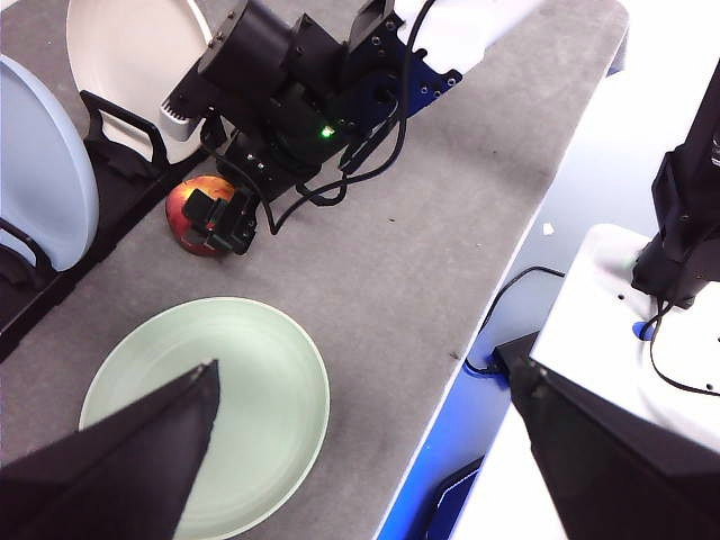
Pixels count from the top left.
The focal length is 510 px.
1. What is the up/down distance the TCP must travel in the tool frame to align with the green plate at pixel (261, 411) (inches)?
down 7.5in
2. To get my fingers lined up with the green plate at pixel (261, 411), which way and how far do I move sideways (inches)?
left 3.6in
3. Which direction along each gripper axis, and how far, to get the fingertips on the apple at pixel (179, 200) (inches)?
left 6.9in, down 1.3in, forward 13.8in
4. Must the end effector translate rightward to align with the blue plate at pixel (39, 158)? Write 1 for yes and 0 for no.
0
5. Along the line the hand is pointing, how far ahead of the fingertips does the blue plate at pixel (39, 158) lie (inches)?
13.5in
